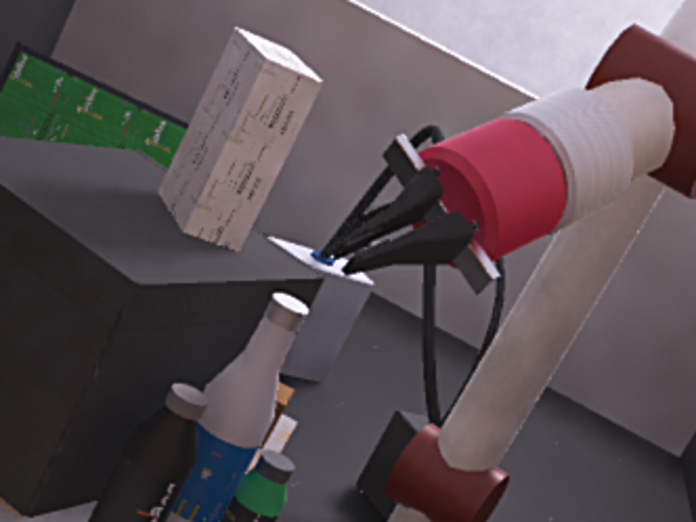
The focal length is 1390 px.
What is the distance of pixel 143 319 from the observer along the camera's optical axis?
1.047 m

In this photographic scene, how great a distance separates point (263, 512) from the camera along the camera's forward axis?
3.685 feet

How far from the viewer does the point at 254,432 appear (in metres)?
1.086

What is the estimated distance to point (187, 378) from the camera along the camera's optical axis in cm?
115.6

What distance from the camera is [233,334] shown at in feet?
3.875

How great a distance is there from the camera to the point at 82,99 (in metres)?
1.690

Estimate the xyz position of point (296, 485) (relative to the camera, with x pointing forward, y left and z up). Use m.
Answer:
(1.361, 0.051, -0.221)

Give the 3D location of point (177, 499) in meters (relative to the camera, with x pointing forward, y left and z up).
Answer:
(1.057, 0.131, -0.183)

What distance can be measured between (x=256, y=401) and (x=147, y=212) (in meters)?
0.213

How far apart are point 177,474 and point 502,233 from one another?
43.1 cm

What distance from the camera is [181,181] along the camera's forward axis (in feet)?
4.009

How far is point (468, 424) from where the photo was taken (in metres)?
1.153
